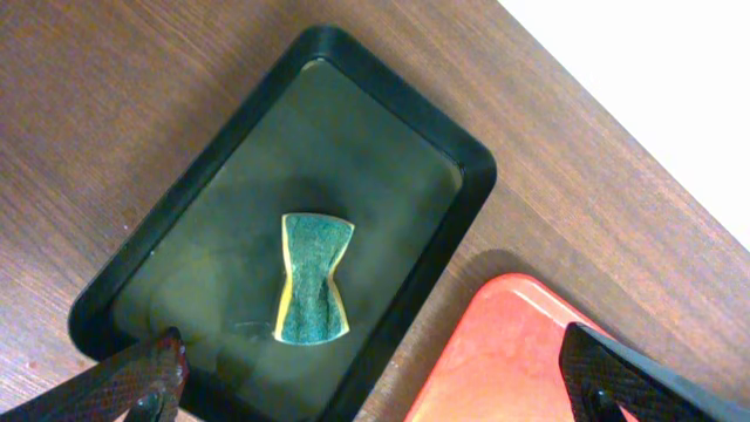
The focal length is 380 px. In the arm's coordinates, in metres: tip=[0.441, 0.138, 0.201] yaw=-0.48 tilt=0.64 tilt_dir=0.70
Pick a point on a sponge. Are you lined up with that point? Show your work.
Sponge: pixel (311, 318)
Spot straight below the gripper: (303, 290)
Gap right in the picture ≈ 0.007 m
Gap up in the picture ≈ -0.019 m
Picture right, in the arm's axes = (cos(yaw), sin(yaw)) = (cos(-0.48), sin(-0.48)) = (0.887, -0.462)
Picture up, in the arm's axes = (-sin(yaw), cos(yaw)) = (0.462, 0.887)
Move = gap right × picture right + gap up × picture up = 0.007 × (0.887, -0.462) + (-0.019) × (0.462, 0.887) = (-0.003, -0.020) m
Target = tip + move = (0.441, 0.138) + (-0.003, -0.020) = (0.438, 0.118) m
Length of the move = √((-0.003)² + (-0.020)²) = 0.02022 m
Lined up (within 0.02 m)? 0.02022 ≥ 0.02, so no
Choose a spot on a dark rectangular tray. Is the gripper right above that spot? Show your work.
Dark rectangular tray: pixel (334, 145)
Spot straight below the gripper: (303, 290)
Gap right in the picture ≈ 0.025 m
Gap up in the picture ≈ 0.115 m
Picture right, in the arm's axes = (cos(yaw), sin(yaw)) = (cos(-0.48), sin(-0.48)) = (0.887, -0.462)
Picture up, in the arm's axes = (-sin(yaw), cos(yaw)) = (0.462, 0.887)
Move = gap right × picture right + gap up × picture up = 0.025 × (0.887, -0.462) + 0.115 × (0.462, 0.887) = (0.075, 0.090) m
Target = tip + move = (0.441, 0.138) + (0.075, 0.090) = (0.516, 0.228) m
Length of the move = √(0.075² + 0.090²) = 0.117 m
Lined up (within 0.02 m)? 0.117 ≥ 0.02, so no
